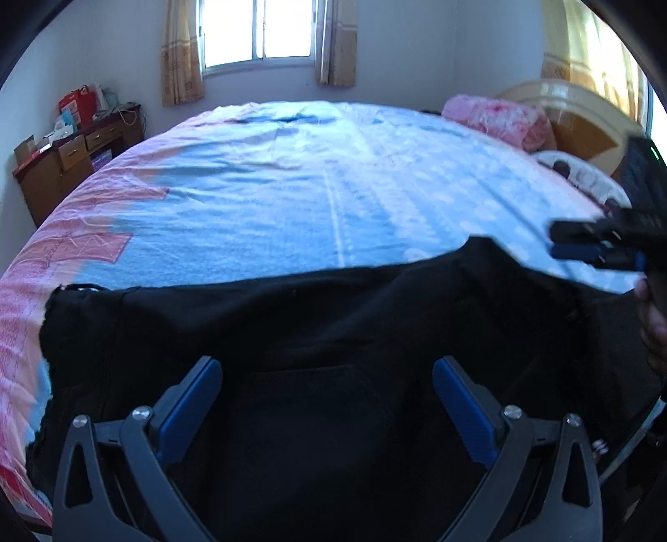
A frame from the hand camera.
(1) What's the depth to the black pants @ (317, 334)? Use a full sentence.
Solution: The image puts the black pants @ (317, 334) at a depth of 4.9 inches.
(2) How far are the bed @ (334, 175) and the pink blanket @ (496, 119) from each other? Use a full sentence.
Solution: The distance separating the bed @ (334, 175) and the pink blanket @ (496, 119) is roughly 46.1 inches.
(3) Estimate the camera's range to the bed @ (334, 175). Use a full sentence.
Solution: From where the picture was taken, the bed @ (334, 175) is about 12.2 inches away.
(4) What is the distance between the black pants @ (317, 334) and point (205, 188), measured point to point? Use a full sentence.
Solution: The distance separating the black pants @ (317, 334) and point (205, 188) is roughly 10.2 inches.
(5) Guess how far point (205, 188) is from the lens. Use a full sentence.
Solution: In this image, the depth of point (205, 188) is roughly 11.0 inches.
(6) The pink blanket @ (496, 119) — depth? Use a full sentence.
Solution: Relative to the camera, the pink blanket @ (496, 119) sits at a depth of 32.7 inches.
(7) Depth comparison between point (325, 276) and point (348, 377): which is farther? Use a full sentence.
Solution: For point (325, 276) versus point (348, 377), the deeper object is point (325, 276).
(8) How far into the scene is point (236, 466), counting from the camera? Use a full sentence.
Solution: The scene depth at point (236, 466) is 3.3 inches.
